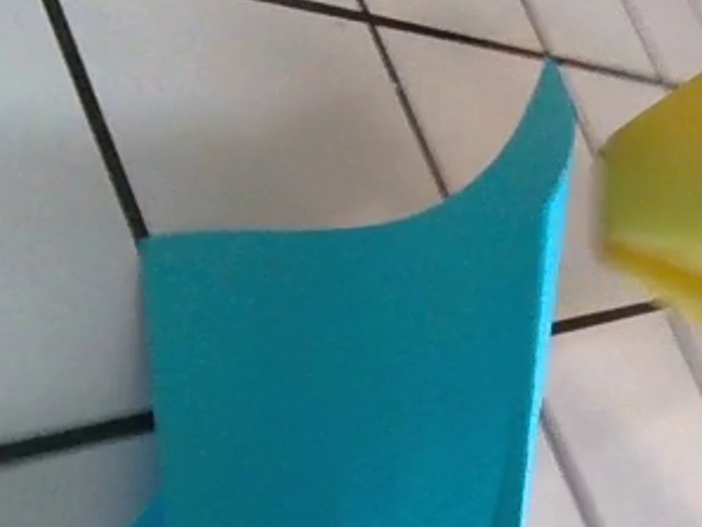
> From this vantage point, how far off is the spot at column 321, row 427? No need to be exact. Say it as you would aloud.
Fourteen centimetres.
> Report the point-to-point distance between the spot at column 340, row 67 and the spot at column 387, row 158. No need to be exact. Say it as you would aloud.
Three centimetres.
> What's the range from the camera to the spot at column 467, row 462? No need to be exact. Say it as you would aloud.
Fourteen centimetres.
